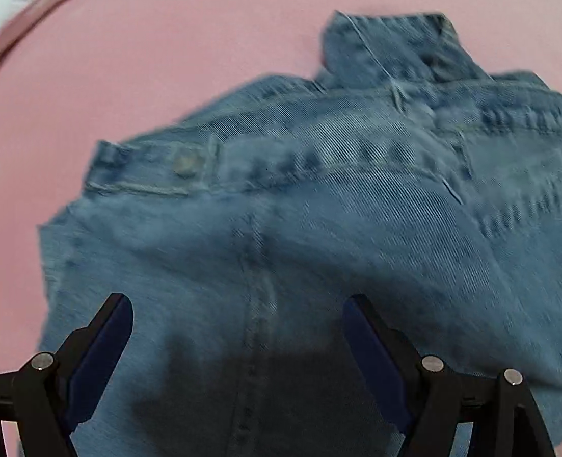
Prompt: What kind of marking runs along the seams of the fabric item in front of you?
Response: Lines of stitching

Prompt: Which is at a greater distance from the camera, the spot at pixel (51, 192) or the spot at pixel (259, 259)?
Response: the spot at pixel (51, 192)

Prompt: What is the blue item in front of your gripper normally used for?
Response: It is normally worn as clothing.

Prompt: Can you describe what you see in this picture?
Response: A crumpled blue denim garment lies on a pink surface, with the two dark fingers of your gripper reaching in from the bottom of the view.

Prompt: closer to camera: the denim garment at (338, 257) or the spot at pixel (39, 200)?
Response: the denim garment at (338, 257)

